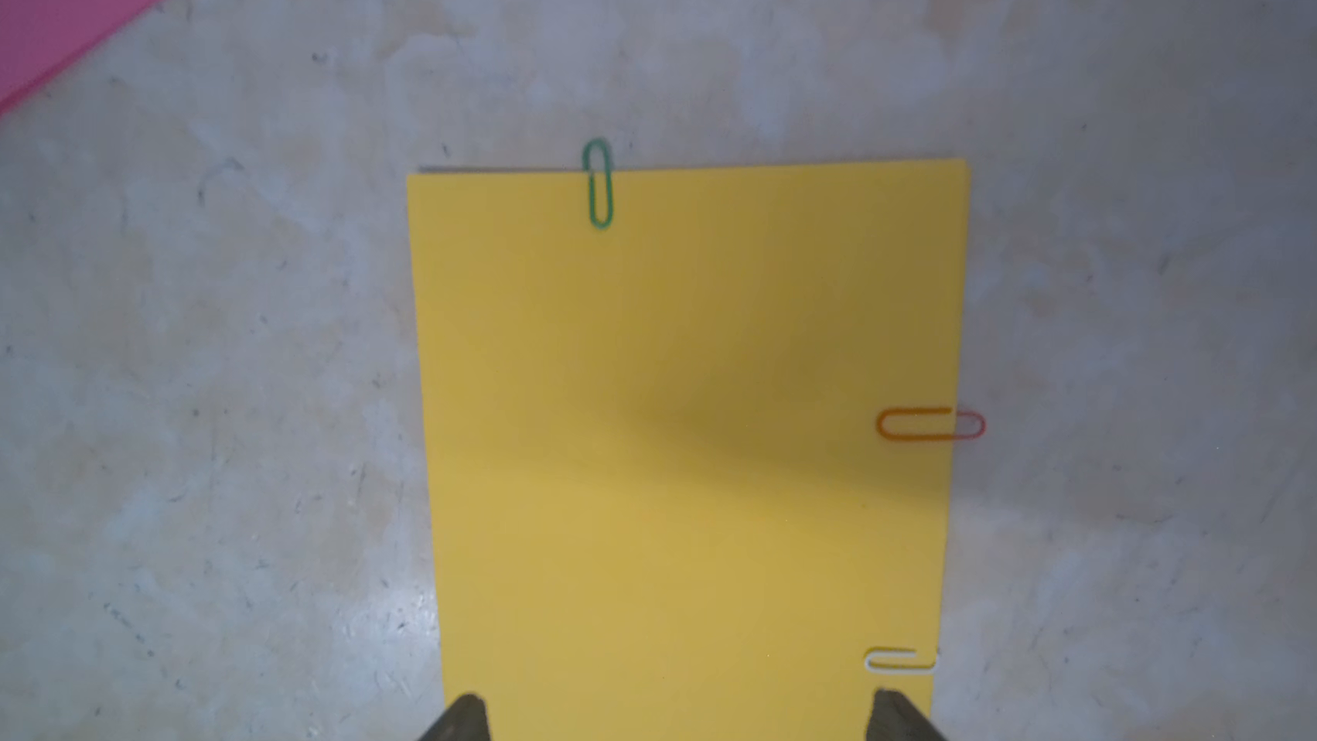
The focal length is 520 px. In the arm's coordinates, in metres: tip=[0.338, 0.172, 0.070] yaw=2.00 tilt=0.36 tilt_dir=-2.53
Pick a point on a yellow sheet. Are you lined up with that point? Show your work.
Yellow sheet: at (688, 531)
Going straight down, the gripper lands at: (698, 573)
Gap right in the image: about -0.003 m
Gap up in the image: about 0.012 m
Image right, in the arm's axes = (cos(yaw), sin(yaw)) = (cos(2.00), sin(2.00)) = (-0.416, 0.909)
Image up, in the arm's axes = (-sin(yaw), cos(yaw)) = (-0.909, -0.416)
Move = gap right * image right + gap up * image up = -0.003 * (-0.416, 0.909) + 0.012 * (-0.909, -0.416) = (-0.010, -0.008) m
Target = tip + move = (0.338, 0.172) + (-0.010, -0.008) = (0.328, 0.164) m
Distance to move = sqrt((-0.010)^2 + (-0.008)^2) = 0.013 m
Lined up (within 0.02 m)? 0.013 < 0.02, so yes
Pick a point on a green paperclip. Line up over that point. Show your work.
Green paperclip: at (595, 141)
Going straight down, the gripper lands at: (698, 573)
Gap right in the image: about -0.028 m
Gap up in the image: about 0.111 m
Image right, in the arm's axes = (cos(yaw), sin(yaw)) = (cos(2.00), sin(2.00)) = (-0.416, 0.909)
Image up, in the arm's axes = (-sin(yaw), cos(yaw)) = (-0.909, -0.416)
Move = gap right * image right + gap up * image up = -0.028 * (-0.416, 0.909) + 0.111 * (-0.909, -0.416) = (-0.089, -0.072) m
Target = tip + move = (0.338, 0.172) + (-0.089, -0.072) = (0.249, 0.100) m
Distance to move = sqrt((-0.089)^2 + (-0.072)^2) = 0.114 m
Lined up already (within 0.02 m)? 0.114 >= 0.02, so no
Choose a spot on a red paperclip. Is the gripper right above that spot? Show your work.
Red paperclip: at (895, 412)
Going straight down, the gripper lands at: (698, 573)
Gap right in the image: about 0.053 m
Gap up in the image: about 0.045 m
Image right, in the arm's axes = (cos(yaw), sin(yaw)) = (cos(2.00), sin(2.00)) = (-0.416, 0.909)
Image up, in the arm's axes = (-sin(yaw), cos(yaw)) = (-0.909, -0.416)
Move = gap right * image right + gap up * image up = 0.053 * (-0.416, 0.909) + 0.045 * (-0.909, -0.416) = (-0.063, 0.029) m
Target = tip + move = (0.338, 0.172) + (-0.063, 0.029) = (0.275, 0.201) m
Distance to move = sqrt((-0.063)^2 + 0.029^2) = 0.069 m
Lined up (within 0.02 m)? 0.069 >= 0.02, so no
